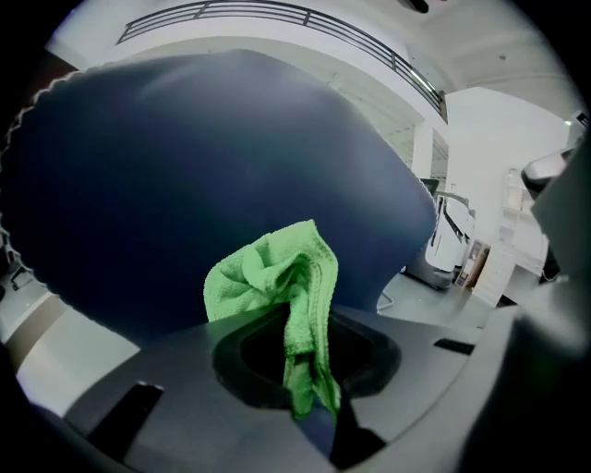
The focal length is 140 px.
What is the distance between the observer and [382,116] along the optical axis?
2026 millimetres

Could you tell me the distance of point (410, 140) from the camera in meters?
2.404

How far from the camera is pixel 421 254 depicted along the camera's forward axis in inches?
51.43

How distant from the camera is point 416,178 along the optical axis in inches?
7.71

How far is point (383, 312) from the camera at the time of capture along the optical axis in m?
0.848

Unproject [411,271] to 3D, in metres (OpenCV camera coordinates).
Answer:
(1.360, 0.415, 1.378)

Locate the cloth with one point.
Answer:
(277, 277)

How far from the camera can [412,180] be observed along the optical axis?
0.637 ft

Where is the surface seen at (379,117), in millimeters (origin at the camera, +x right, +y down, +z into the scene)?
(1656, -2422, 2090)

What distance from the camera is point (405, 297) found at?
101.8cm

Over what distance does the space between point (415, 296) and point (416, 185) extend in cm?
140.5

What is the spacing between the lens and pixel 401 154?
3.263 m
